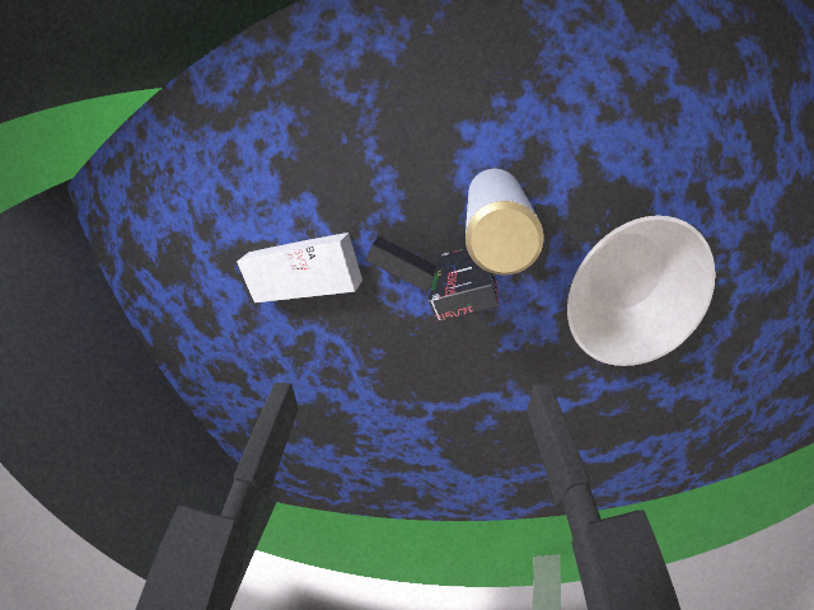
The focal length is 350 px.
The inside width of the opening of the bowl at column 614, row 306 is 16.5cm.
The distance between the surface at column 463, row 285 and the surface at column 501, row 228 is 8.8cm.
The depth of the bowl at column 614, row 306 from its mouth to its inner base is 5.8cm.
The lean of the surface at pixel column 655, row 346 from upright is 30°.
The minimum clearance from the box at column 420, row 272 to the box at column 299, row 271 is 2.0cm.
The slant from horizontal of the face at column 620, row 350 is 59°.
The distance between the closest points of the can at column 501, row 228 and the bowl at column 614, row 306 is 6.3cm.
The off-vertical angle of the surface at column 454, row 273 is 0°.
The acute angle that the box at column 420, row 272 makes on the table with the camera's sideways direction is 26°.
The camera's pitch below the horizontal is 56°.
